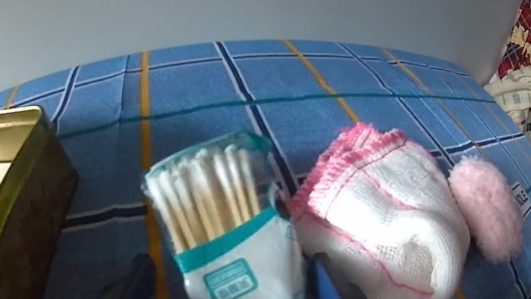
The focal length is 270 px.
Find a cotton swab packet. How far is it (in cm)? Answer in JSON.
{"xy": [238, 263], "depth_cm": 9.6}
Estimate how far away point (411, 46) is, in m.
0.316
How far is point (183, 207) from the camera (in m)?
0.112
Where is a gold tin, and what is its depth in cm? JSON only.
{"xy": [16, 196], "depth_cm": 9.2}
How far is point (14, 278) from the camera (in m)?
0.086
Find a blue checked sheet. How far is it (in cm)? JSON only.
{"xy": [194, 98], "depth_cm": 20.0}
